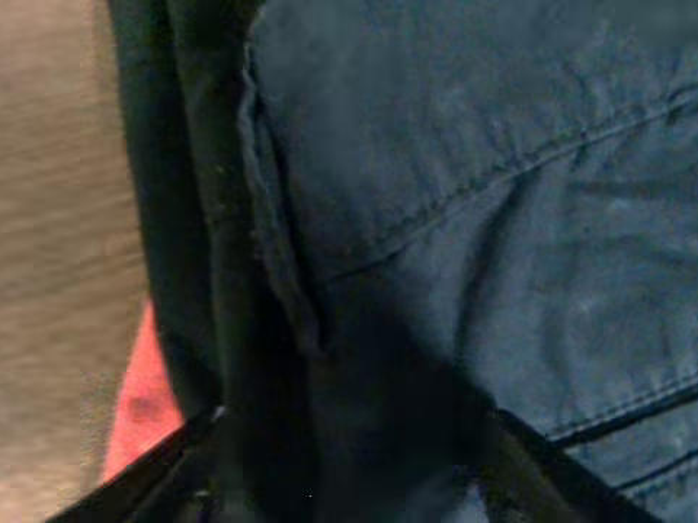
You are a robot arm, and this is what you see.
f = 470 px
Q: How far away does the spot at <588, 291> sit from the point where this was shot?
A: It's about 0.097 meters away.
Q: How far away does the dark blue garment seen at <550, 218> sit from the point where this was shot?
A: It's about 0.096 meters away.
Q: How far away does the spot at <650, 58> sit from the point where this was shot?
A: It's about 0.098 meters away.
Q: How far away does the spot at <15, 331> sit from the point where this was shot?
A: It's about 0.117 meters away.
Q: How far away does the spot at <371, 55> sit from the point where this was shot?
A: It's about 0.091 meters away.
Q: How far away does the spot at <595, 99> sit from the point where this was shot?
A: It's about 0.097 meters away.
